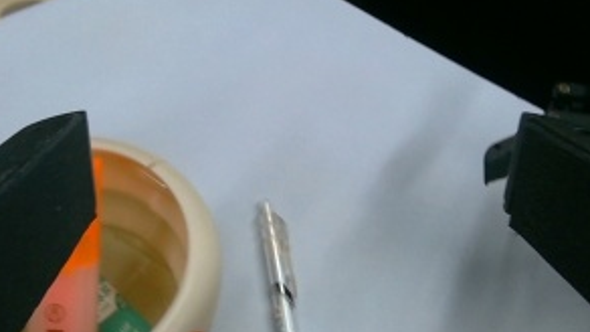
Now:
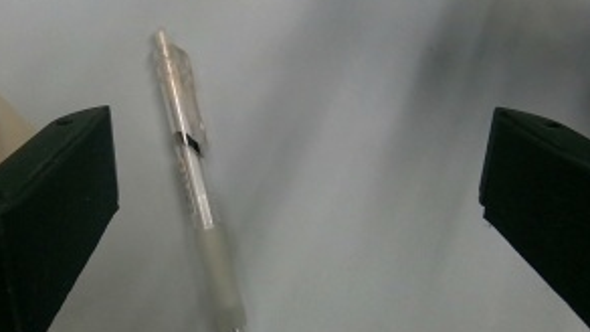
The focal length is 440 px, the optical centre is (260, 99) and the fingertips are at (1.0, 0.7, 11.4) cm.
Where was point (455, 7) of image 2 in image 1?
[484, 226]
